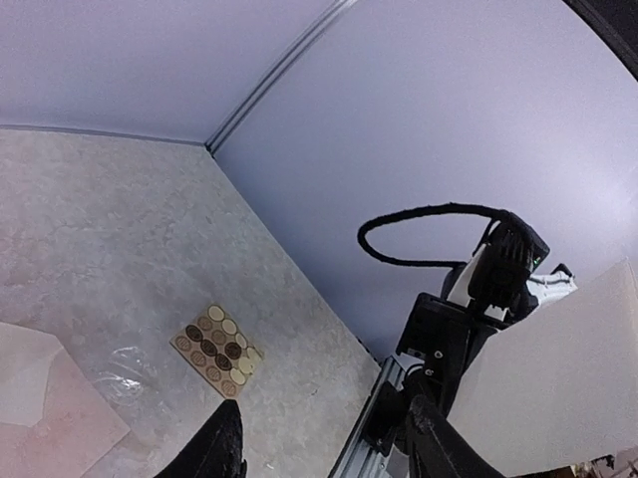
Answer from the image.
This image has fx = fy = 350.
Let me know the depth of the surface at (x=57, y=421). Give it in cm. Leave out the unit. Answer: 23.5
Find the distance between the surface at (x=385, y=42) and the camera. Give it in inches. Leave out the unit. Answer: 29.3
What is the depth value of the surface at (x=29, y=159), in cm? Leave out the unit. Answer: 38.9
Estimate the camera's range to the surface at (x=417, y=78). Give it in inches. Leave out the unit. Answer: 28.8
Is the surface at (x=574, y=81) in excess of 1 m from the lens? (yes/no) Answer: no
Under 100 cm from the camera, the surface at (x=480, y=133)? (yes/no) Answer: yes
